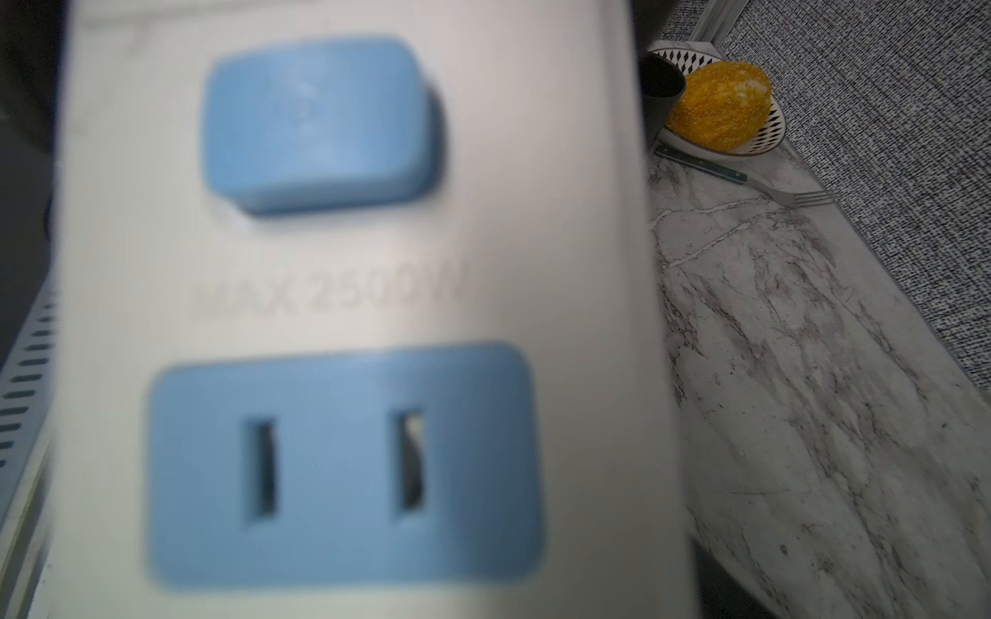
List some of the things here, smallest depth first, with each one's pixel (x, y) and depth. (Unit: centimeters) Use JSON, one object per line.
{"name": "yellow bread", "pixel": [723, 105], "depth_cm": 41.6}
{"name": "fork", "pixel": [786, 199], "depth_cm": 45.8}
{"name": "white patterned plate", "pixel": [772, 132], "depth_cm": 46.1}

